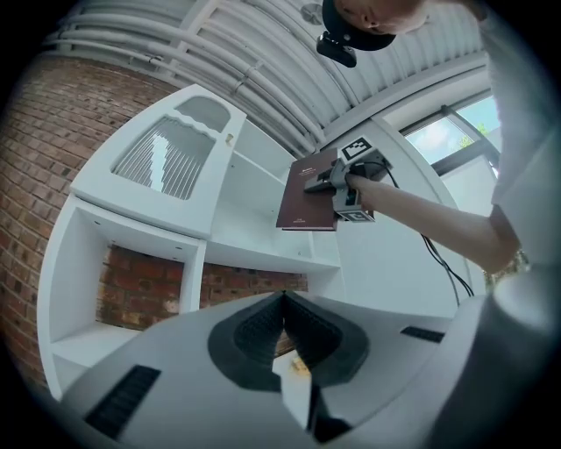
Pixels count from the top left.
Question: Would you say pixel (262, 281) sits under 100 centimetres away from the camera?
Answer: Yes.

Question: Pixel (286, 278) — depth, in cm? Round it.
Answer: 79

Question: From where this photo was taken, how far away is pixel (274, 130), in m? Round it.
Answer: 1.18

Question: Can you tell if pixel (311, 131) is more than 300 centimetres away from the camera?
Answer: No.

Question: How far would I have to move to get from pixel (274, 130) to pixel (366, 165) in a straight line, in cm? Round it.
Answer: 130

